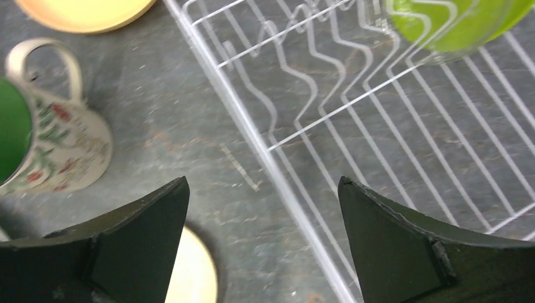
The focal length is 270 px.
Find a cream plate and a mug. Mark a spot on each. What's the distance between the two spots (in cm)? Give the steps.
Cream plate: pixel (192, 288), depth ~ 29.8 cm
Mug: pixel (56, 139), depth ~ 23.4 cm
Gap in the image plane ~ 19.0 cm
Depth gap = 29.8 - 23.4 = 6.4 cm
Straight-line distance = sqrt(gap in the image plane**2 + depth gap**2) = sqrt(19.0**2 + 6.4**2) = 20.0 cm
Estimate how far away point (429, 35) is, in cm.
30.0
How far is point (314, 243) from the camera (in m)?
0.308
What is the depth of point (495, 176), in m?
0.313
